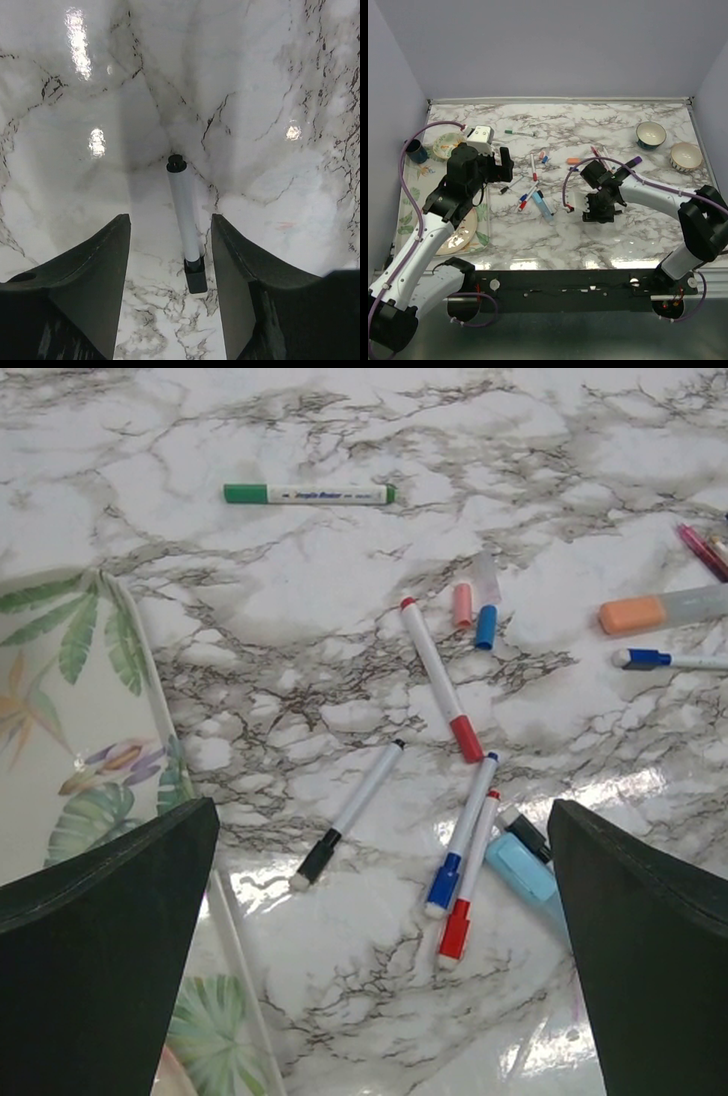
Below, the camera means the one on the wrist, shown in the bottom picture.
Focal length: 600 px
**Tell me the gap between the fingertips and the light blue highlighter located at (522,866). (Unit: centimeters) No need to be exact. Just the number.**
23

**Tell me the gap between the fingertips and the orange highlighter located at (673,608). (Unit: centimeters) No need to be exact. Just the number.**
36

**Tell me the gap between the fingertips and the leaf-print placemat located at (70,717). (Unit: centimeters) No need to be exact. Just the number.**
29

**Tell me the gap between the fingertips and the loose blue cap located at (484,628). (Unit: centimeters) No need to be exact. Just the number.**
29

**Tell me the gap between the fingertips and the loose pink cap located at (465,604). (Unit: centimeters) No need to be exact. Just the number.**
30

